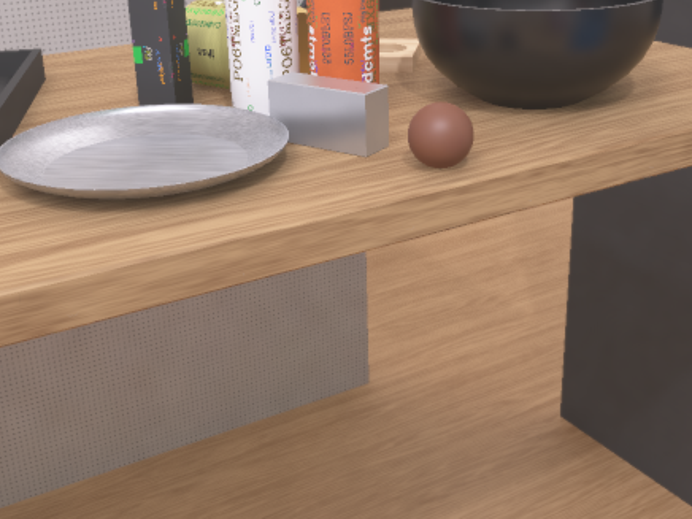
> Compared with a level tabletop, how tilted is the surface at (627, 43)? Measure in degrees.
Roughly 77 degrees
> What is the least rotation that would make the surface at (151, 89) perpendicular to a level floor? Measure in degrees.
Roughly 0 degrees
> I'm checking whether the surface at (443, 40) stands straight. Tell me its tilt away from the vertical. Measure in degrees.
Roughly 12 degrees
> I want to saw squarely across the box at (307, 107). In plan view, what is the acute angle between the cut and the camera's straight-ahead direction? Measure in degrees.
Roughly 35 degrees
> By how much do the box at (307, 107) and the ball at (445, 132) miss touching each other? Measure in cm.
Roughly 3.1 centimetres
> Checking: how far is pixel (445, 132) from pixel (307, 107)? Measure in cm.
Roughly 11.3 centimetres
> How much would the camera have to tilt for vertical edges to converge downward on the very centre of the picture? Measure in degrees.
Roughly 66 degrees
